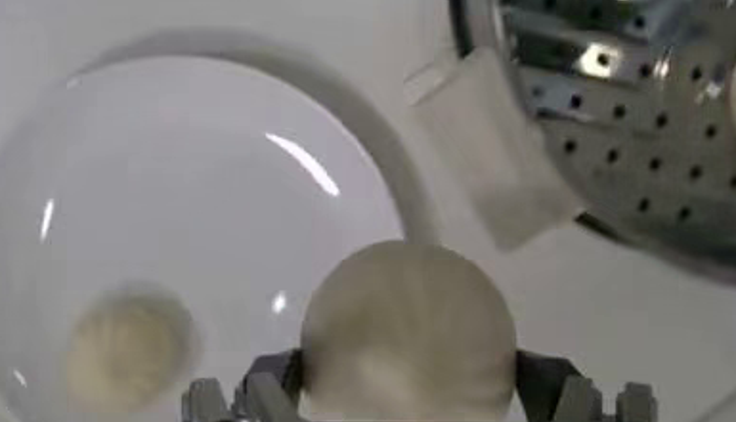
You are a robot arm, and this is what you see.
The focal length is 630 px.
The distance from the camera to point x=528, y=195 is 11in.
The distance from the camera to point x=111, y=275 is 18in.
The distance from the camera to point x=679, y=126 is 13in.
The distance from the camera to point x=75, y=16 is 17in.
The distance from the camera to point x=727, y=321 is 20in.
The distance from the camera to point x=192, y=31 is 17in.
